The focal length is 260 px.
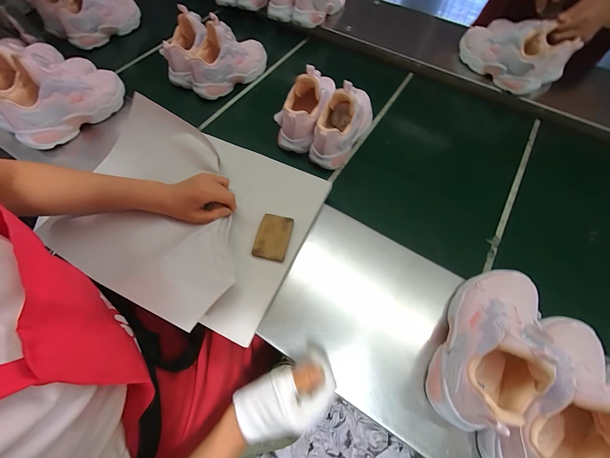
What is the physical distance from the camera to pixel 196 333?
41.0 cm

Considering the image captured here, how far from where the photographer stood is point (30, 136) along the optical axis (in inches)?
18.06

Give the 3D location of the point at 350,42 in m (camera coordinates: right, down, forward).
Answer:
(0.124, -0.511, 0.708)

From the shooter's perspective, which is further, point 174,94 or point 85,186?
point 174,94

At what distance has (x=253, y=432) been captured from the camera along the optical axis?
0.276 m

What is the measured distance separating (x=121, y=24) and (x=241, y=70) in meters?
0.409

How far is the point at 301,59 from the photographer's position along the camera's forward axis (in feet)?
2.519

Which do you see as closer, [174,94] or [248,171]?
[248,171]

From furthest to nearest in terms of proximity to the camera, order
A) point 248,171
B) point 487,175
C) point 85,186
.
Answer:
point 487,175, point 248,171, point 85,186

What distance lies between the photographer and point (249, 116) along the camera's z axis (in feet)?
3.358

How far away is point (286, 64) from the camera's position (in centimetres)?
80.2

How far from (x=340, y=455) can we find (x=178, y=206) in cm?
70.2

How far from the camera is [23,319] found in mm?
181

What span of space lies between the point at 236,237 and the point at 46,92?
0.427 m

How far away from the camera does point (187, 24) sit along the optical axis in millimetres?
578

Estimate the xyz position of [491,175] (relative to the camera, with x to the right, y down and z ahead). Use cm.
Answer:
(88.1, -25.5, 122.2)

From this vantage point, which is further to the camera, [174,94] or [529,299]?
[174,94]

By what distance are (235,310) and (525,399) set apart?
0.343 m

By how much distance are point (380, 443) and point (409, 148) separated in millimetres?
1262

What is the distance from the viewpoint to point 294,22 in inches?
28.79

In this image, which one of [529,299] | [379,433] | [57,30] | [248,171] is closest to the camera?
[529,299]

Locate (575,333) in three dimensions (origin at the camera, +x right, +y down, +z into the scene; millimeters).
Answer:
(333, 128, 317)

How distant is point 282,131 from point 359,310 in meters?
0.917
